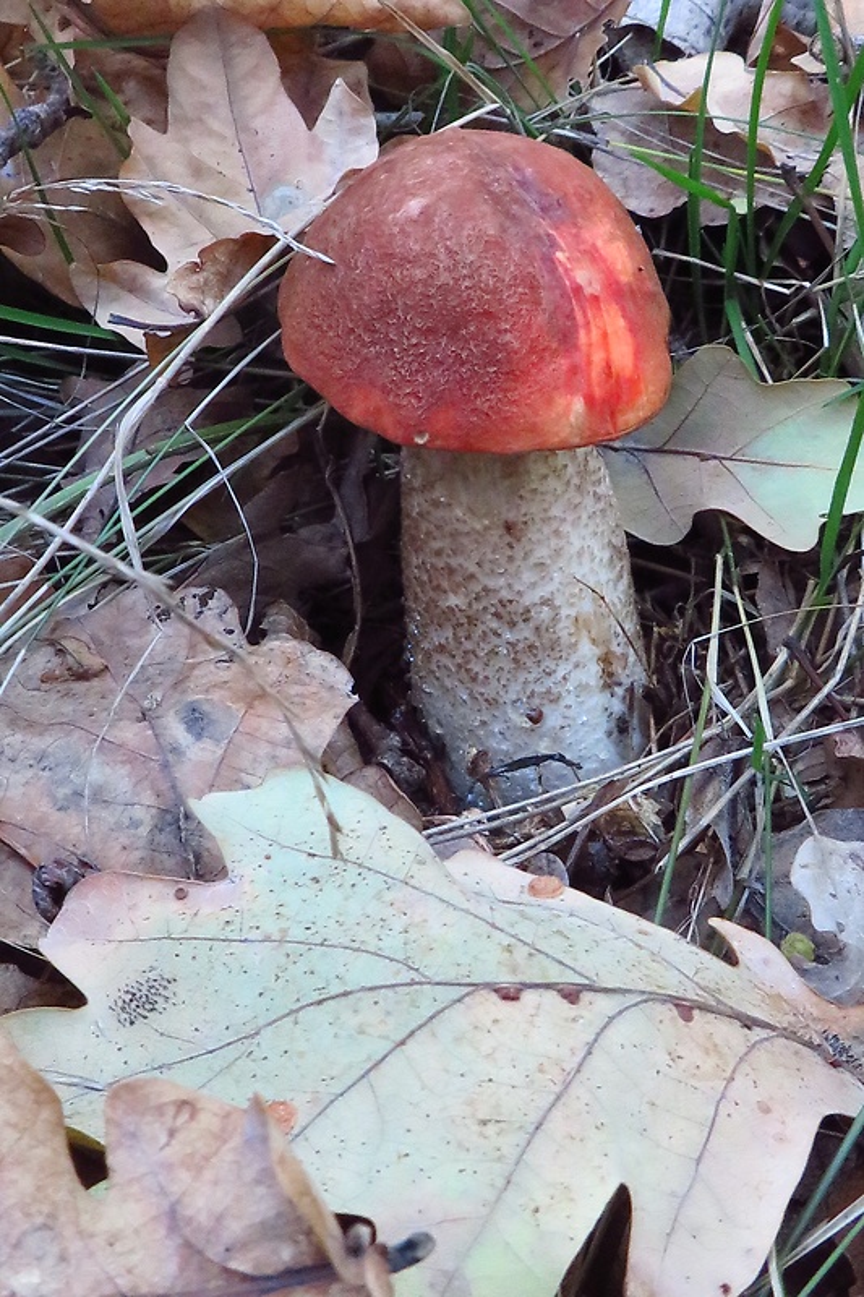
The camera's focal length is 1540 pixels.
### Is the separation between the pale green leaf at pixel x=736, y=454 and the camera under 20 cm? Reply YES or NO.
NO

